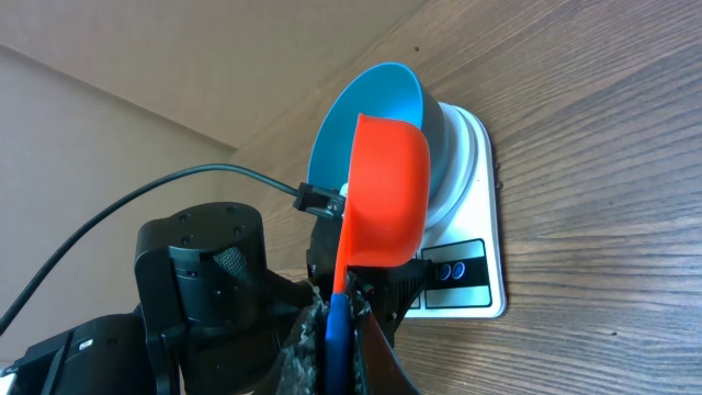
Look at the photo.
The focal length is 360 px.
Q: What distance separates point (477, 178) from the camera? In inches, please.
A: 12.5 inches.
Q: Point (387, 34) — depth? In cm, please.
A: 56.3 centimeters.
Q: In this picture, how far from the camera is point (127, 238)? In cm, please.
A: 86.5 centimeters.
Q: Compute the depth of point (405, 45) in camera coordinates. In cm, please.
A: 51.8 centimeters.
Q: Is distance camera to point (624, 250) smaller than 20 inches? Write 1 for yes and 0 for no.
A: 1
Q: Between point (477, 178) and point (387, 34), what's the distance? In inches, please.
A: 13.7 inches.
